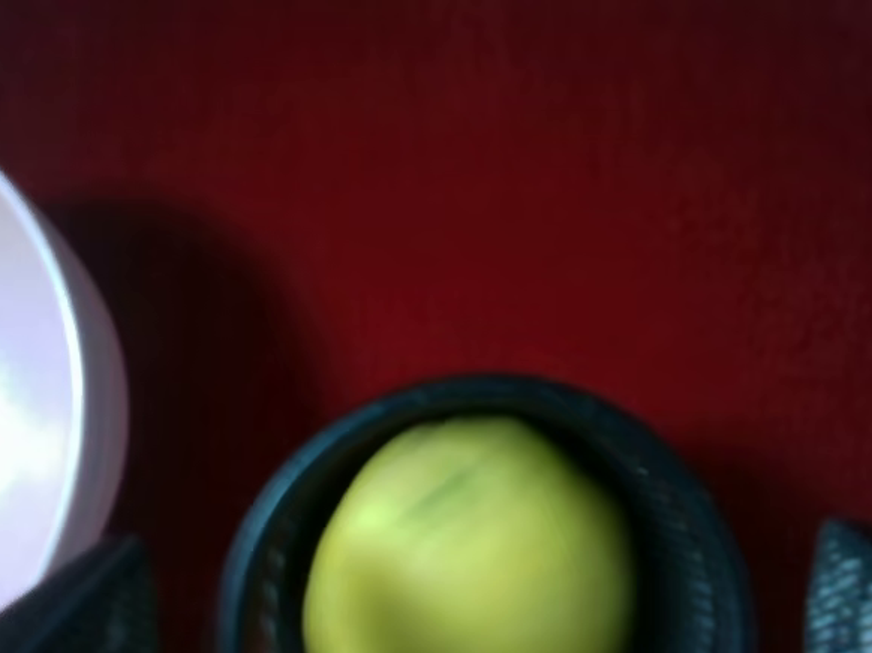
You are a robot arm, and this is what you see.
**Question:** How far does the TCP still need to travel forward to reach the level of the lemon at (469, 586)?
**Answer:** ~2.6 cm

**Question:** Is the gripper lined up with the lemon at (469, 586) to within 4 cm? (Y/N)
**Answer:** Y

